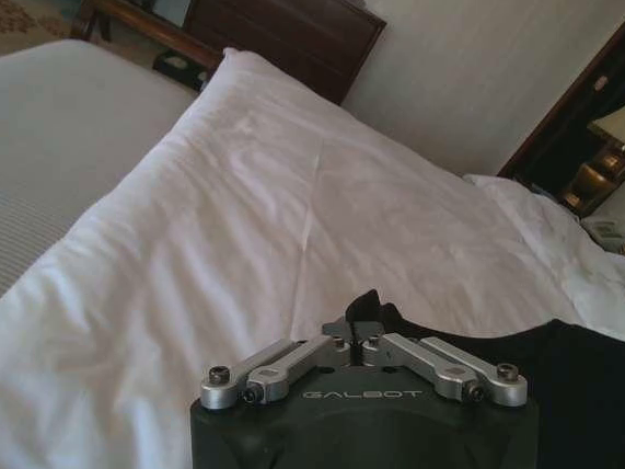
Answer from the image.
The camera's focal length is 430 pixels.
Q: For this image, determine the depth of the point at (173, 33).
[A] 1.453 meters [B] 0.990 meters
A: A
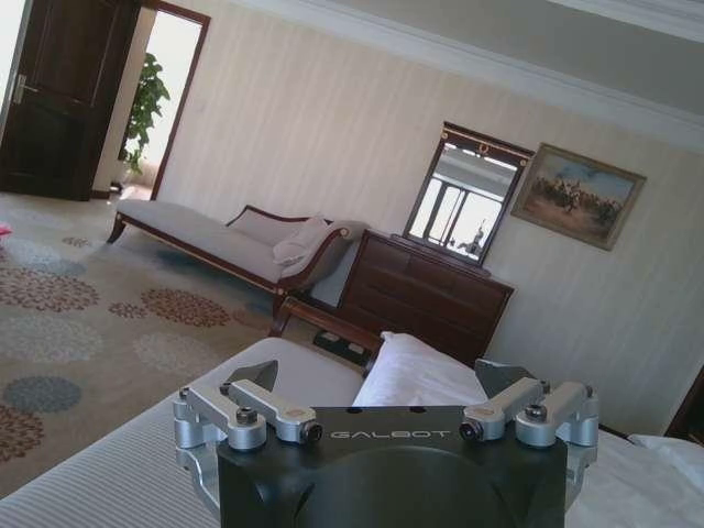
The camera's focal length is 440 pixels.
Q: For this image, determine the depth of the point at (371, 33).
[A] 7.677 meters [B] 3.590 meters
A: B
